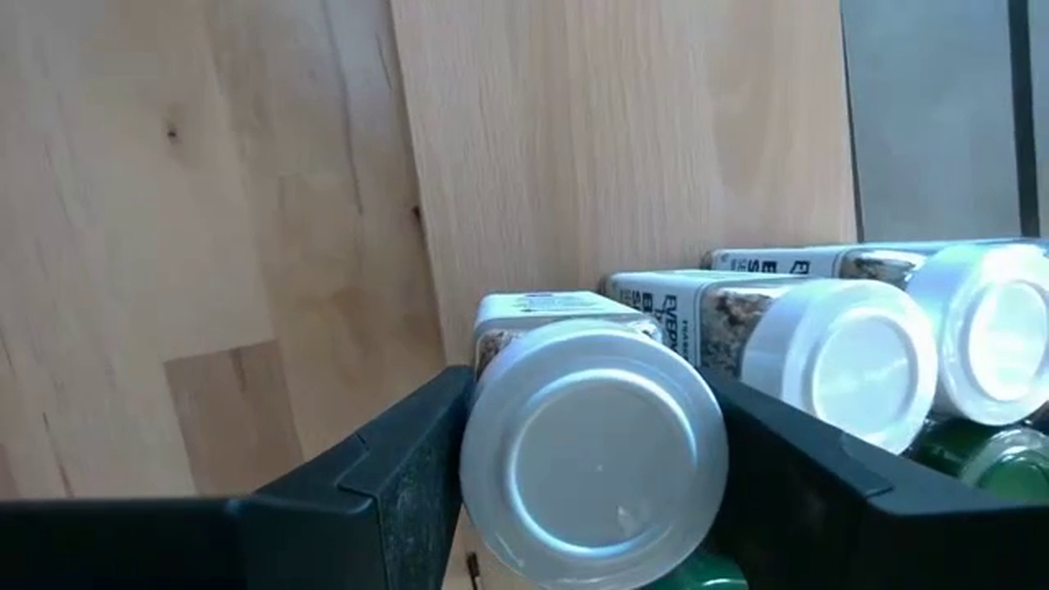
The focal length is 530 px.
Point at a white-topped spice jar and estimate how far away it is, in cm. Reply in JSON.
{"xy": [977, 281], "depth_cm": 12.5}
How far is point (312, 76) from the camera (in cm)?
22.1
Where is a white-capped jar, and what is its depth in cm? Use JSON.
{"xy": [595, 461], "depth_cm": 8.2}
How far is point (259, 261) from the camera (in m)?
0.220
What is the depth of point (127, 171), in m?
0.205
